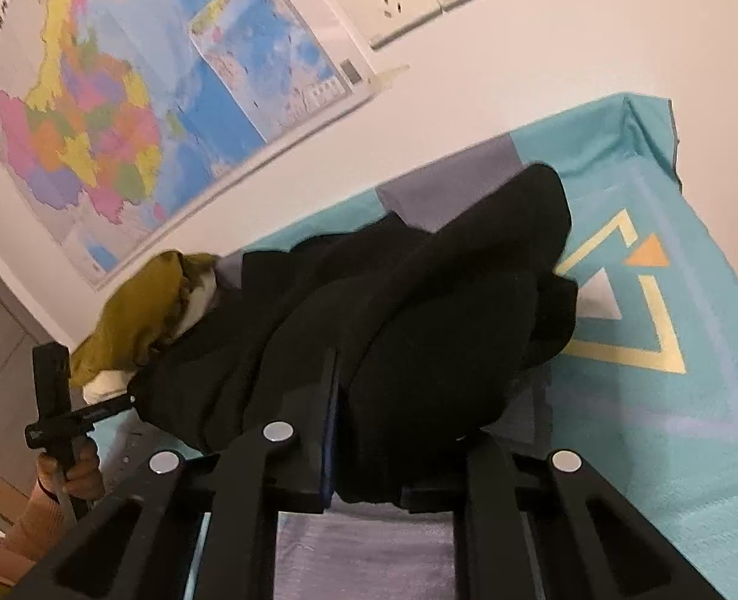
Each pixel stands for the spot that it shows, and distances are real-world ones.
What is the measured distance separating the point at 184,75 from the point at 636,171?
1.626 ft

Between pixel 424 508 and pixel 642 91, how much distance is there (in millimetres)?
389

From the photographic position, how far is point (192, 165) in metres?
0.458

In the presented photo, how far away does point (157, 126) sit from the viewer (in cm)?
41.7

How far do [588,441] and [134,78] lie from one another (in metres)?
0.598

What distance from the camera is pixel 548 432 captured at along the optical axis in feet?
0.542

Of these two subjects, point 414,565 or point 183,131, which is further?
point 183,131

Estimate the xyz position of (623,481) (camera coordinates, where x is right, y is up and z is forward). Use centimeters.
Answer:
(11.4, -8.4, 12.4)

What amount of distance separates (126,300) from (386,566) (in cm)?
50.1

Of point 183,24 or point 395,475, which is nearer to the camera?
point 395,475

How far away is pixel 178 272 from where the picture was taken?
1.565 ft

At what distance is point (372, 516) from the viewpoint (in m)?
0.186

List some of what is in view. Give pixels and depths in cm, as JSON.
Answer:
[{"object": "map", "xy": [147, 87], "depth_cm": 37.2}]

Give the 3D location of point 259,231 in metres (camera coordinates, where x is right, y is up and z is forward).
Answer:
(-0.158, 0.097, 0.519)

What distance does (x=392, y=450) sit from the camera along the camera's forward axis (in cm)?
7.8

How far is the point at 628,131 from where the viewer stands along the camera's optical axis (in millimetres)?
269

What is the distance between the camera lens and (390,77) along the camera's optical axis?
0.323 metres

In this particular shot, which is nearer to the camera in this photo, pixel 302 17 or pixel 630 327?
pixel 630 327
